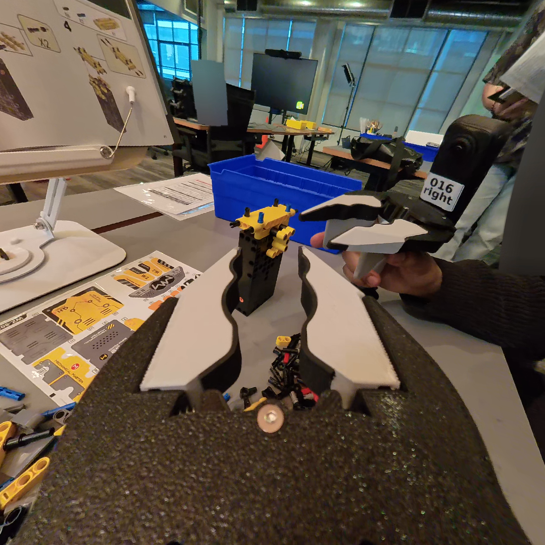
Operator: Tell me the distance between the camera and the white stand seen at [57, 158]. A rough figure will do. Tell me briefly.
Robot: 201 mm from the camera.
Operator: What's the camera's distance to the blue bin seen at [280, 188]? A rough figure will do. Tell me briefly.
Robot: Depth: 396 mm.
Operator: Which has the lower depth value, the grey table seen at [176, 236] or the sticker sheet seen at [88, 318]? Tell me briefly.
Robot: The sticker sheet, it seems.
